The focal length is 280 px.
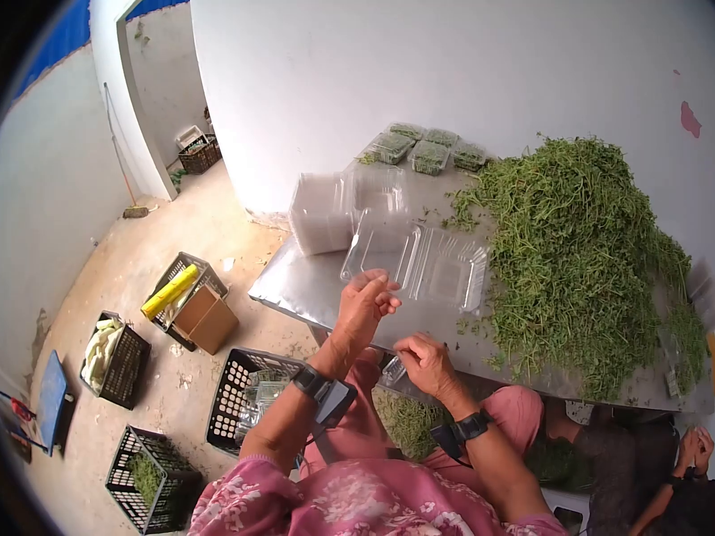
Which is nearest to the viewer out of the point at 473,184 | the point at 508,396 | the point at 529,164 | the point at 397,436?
the point at 508,396

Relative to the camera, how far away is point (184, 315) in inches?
47.09

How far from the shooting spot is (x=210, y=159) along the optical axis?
2.526 metres

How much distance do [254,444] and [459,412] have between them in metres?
0.303

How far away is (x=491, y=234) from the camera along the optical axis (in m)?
0.631

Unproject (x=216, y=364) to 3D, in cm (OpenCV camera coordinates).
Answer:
(-79.0, 51.6, 130.1)

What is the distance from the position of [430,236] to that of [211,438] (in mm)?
1114

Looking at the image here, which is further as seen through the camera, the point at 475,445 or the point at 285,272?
the point at 285,272

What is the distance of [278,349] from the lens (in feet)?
4.418

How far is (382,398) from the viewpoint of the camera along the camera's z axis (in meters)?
1.132

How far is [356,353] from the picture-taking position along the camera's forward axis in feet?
1.275

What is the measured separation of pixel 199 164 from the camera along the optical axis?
237.3cm

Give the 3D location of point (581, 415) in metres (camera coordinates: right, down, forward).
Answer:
(0.958, 0.655, 0.772)

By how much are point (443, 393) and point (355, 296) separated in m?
0.200

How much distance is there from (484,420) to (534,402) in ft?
0.366

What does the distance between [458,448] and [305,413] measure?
0.247 m

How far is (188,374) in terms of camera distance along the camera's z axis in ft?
4.145

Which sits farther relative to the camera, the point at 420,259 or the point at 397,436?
the point at 397,436

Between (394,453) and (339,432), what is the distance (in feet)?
0.398

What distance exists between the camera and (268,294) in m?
0.572

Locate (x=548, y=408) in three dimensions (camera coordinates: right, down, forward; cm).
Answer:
(75.7, 57.7, 80.6)

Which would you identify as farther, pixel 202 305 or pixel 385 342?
pixel 202 305

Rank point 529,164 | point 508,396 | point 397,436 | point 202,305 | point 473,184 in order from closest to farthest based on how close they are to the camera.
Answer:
point 508,396 < point 529,164 < point 473,184 < point 397,436 < point 202,305
